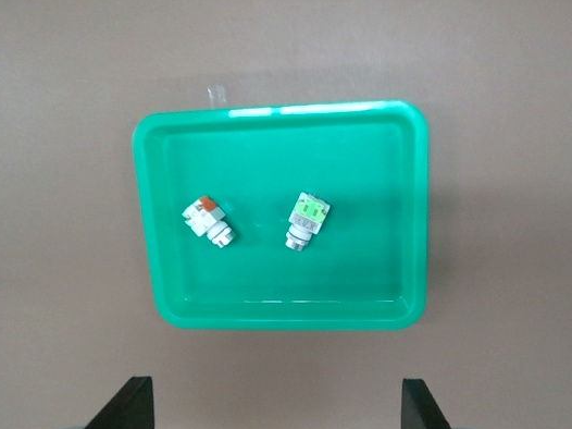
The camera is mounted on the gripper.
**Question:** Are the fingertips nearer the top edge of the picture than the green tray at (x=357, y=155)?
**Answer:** No.

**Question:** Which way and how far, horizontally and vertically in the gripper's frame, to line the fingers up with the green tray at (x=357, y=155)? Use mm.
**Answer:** Go 69 millimeters to the right and 117 millimeters up.

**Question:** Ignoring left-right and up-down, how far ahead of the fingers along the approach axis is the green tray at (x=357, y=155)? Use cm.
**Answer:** 33.2 centimeters or so.

